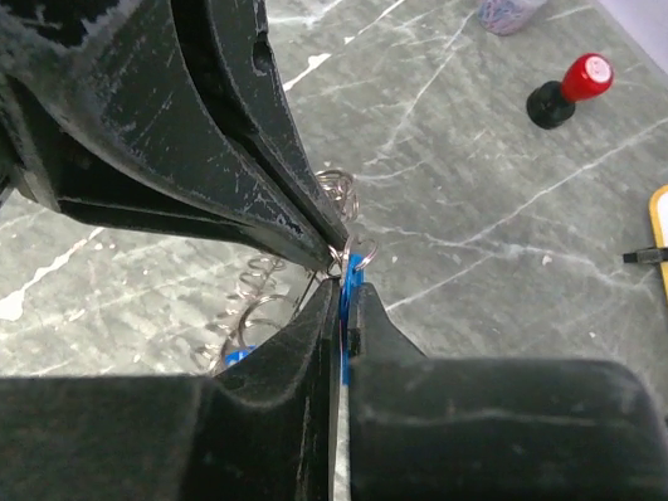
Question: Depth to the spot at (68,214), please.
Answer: 4.9 inches

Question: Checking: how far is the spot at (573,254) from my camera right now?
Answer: 16.9 inches

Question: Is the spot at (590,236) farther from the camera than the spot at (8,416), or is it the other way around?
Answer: the spot at (590,236)

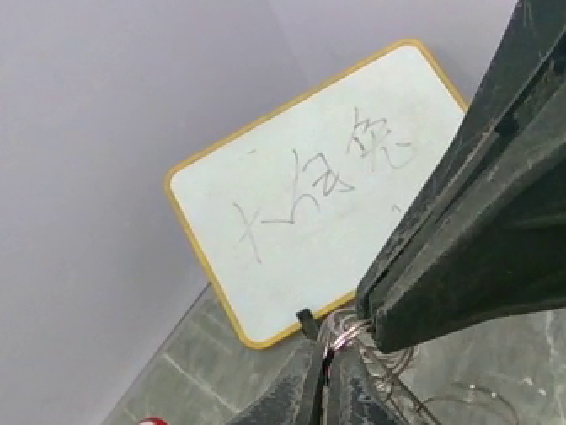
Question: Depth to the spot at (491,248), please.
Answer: 5.2 inches

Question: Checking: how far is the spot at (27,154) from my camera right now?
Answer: 24.9 inches

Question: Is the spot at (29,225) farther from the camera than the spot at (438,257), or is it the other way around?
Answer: the spot at (29,225)

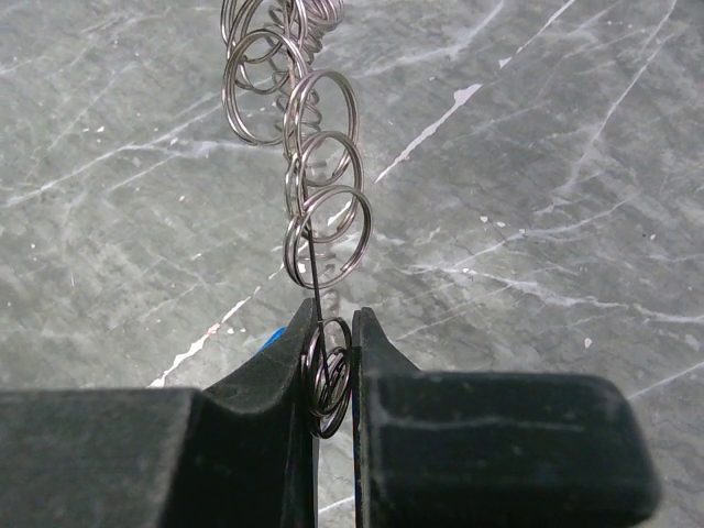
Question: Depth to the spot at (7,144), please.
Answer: 13.8 inches

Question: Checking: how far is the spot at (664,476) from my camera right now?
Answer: 1.1 inches

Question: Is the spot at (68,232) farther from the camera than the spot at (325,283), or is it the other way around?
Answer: the spot at (68,232)

